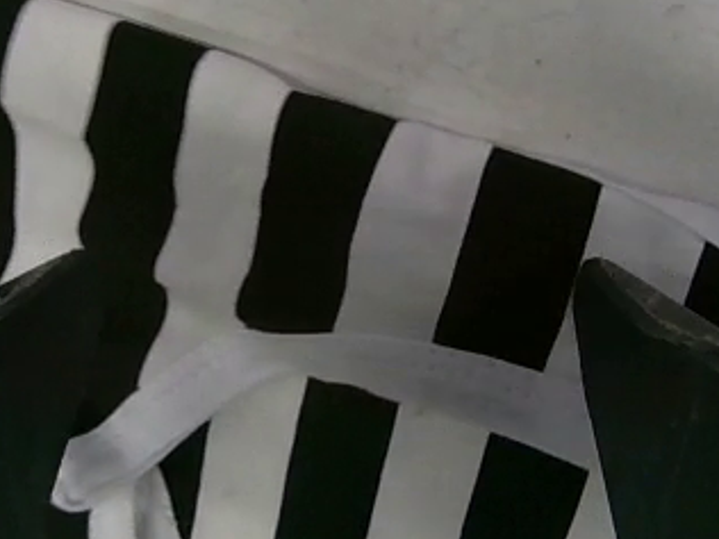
Given the surface at [490, 189] and the surface at [110, 387], the farther one from the lens is the surface at [110, 387].
The real-world distance between the surface at [110, 387] and the surface at [481, 246] is approximately three inches.
The depth of the surface at [126, 301] is seven inches.
Given the surface at [481, 246] and the surface at [296, 451], the farther one from the lens is the surface at [296, 451].
The distance from the camera to the surface at [169, 89] comes out to seven inches.
The camera is separated from the surface at [592, 492] by seven inches.
